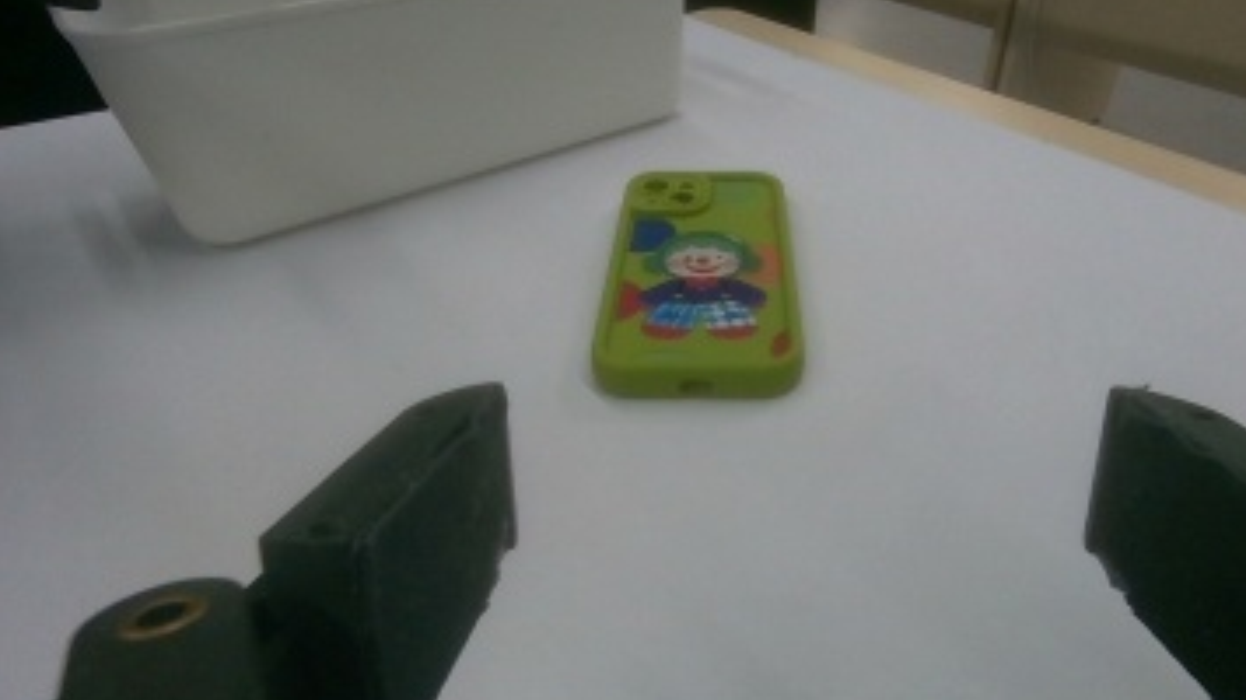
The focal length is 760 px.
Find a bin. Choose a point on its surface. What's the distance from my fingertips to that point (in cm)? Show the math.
Where the fingertips would meet: pixel (790, 419), depth ≈ 11.2 cm
Bin: pixel (393, 78), depth ≈ 34.1 cm
Forward = object depth - fingertip depth = 34.1 - 11.2 = 22.9 cm
Right of the fingertips ≈ -16.0 cm
Down from the fingertips ≈ -14.0 cm
Distance = √(forward² + right² + down²) = √(22.9² + (-16.0)² + (-14.0)²) = 31.2 cm
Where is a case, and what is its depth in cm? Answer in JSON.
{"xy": [701, 285], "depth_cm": 30.1}
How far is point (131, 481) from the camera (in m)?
0.24
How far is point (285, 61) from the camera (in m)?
0.31
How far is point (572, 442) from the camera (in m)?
0.25
